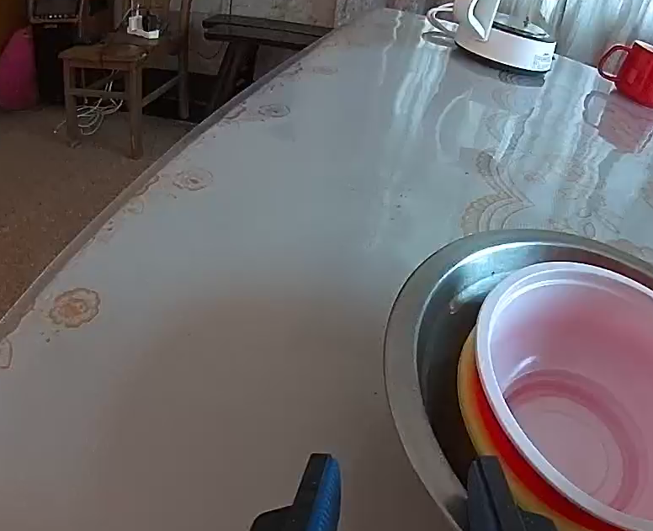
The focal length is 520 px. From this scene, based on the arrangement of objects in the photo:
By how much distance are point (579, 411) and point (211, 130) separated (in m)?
0.309

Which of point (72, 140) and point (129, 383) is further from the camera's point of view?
point (72, 140)

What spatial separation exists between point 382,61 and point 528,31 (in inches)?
7.86

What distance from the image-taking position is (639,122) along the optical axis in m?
0.555

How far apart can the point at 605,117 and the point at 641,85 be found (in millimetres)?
163

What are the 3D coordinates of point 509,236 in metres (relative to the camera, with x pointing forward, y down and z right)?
(0.208, -0.013, 0.076)

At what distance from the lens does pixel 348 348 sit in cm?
22.4

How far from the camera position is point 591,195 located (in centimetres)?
36.9

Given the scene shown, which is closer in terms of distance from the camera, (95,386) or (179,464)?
(179,464)

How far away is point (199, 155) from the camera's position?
0.341m

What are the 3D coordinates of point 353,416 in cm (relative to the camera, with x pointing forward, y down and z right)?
(19.7, 5.9, 1.0)

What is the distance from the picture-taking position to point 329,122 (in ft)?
1.309

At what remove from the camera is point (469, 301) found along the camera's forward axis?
7.55 inches

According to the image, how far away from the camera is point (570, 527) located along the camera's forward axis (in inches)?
4.39

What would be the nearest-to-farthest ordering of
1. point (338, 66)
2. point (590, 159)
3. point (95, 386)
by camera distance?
point (95, 386), point (590, 159), point (338, 66)

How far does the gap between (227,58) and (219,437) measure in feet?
6.415

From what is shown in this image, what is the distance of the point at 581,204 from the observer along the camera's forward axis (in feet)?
1.161

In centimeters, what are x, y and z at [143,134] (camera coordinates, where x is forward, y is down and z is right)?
(202.7, -55.9, -77.2)

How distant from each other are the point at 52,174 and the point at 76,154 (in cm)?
15.8

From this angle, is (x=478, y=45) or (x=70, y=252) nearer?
(x=70, y=252)

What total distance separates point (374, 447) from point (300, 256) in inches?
4.49

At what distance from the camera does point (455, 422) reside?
6.01 inches

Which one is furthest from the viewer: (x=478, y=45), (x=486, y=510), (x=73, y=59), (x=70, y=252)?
(x=73, y=59)
